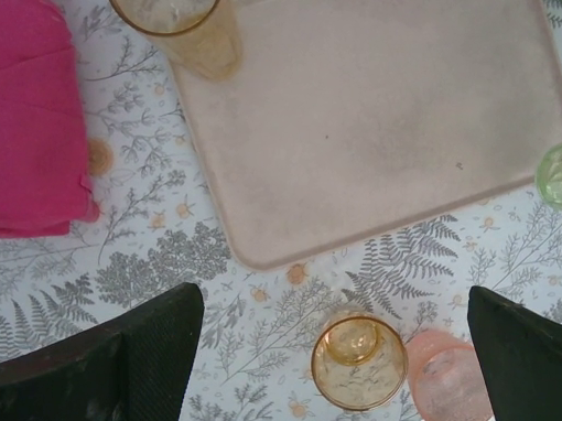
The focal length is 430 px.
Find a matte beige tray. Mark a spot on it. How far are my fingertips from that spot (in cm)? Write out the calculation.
Where the fingertips would meet: pixel (333, 293), depth: about 14.9 cm
Matte beige tray: pixel (393, 99), depth: about 44.5 cm
Forward = object depth - fingertip depth = 44.5 - 14.9 = 29.6 cm
Right of the fingertips: about 6.5 cm
Down from the fingertips: about -16.3 cm
Distance = sqrt(forward^2 + right^2 + down^2) = sqrt(29.6^2 + 6.5^2 + (-16.3)^2) = 34.4 cm
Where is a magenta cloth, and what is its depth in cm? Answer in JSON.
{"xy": [36, 183], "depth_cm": 37.5}
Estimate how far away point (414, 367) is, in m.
0.374
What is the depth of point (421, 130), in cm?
44.8
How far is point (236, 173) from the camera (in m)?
0.444
